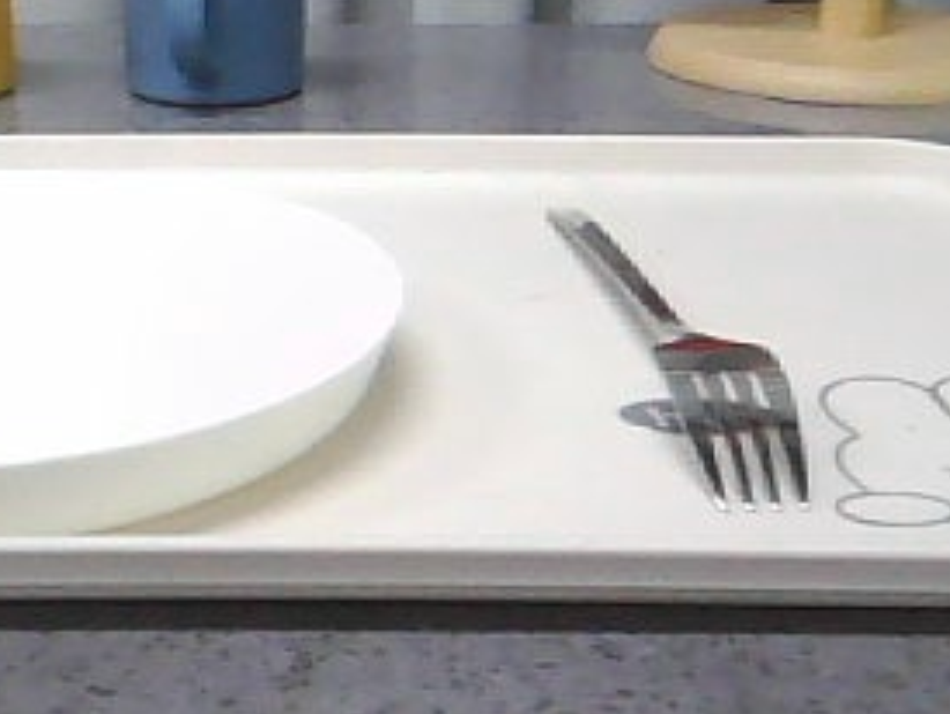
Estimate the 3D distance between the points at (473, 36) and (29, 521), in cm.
54.6
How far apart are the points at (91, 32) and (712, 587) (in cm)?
58.5
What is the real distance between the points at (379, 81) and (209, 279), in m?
0.452
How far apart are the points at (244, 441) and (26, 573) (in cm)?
4.9
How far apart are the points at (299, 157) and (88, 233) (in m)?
0.096
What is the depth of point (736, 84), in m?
0.636
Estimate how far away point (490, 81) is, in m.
0.782
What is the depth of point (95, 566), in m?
0.267
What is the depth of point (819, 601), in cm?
26.9
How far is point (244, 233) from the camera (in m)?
0.420
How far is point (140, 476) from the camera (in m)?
0.284
